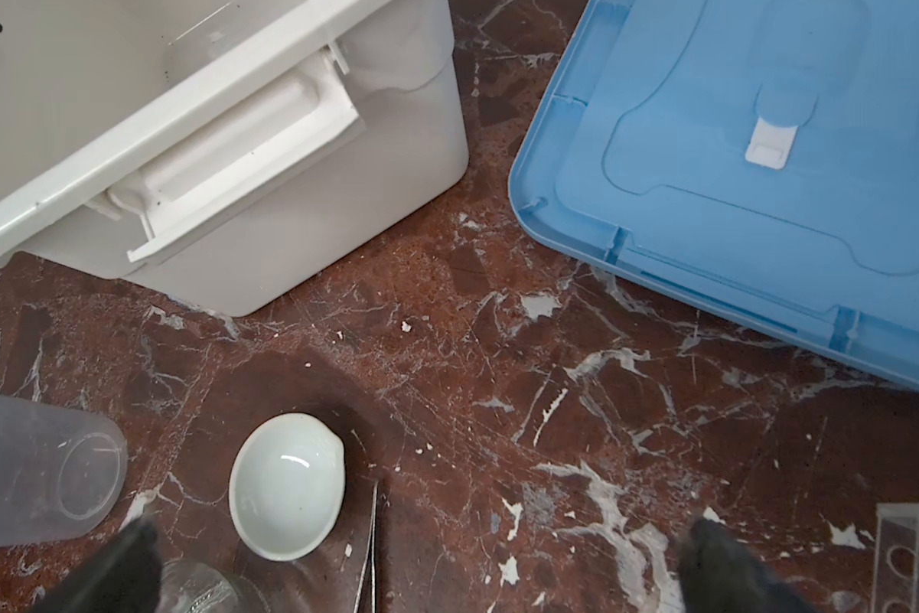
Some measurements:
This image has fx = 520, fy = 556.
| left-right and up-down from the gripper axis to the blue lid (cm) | right 22, up 1 |
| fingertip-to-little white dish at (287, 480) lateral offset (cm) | left 7 |
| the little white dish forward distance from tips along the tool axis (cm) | 14 |
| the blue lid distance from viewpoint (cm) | 27 |
